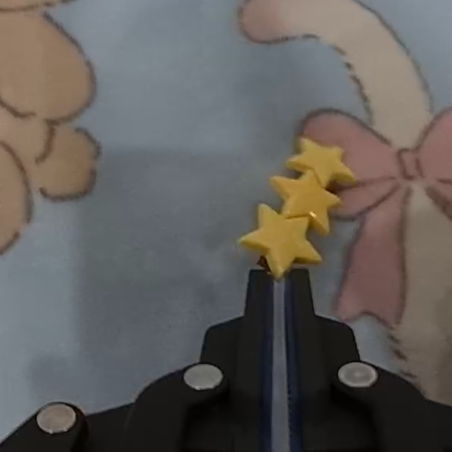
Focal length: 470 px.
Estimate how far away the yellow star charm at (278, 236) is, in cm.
12.6
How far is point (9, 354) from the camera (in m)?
0.10
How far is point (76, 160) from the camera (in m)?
0.12
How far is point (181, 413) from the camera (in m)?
0.07
